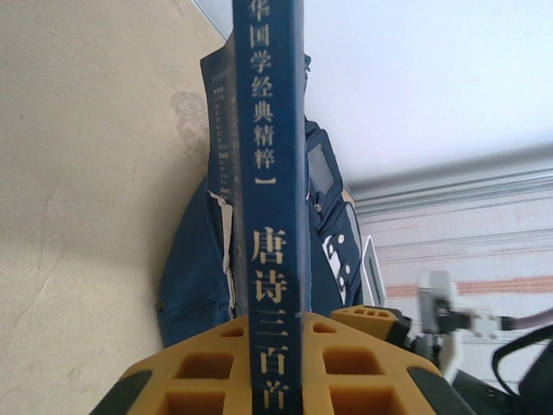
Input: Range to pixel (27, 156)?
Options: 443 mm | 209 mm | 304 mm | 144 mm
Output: 209 mm
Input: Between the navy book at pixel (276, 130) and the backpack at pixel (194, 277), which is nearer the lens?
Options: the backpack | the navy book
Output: the navy book
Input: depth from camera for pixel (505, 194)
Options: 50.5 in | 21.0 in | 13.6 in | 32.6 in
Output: 32.6 in
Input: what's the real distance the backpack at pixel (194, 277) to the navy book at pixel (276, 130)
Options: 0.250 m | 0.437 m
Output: 0.250 m
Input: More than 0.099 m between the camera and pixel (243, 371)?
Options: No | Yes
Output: No
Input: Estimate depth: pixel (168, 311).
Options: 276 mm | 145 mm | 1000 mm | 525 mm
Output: 276 mm
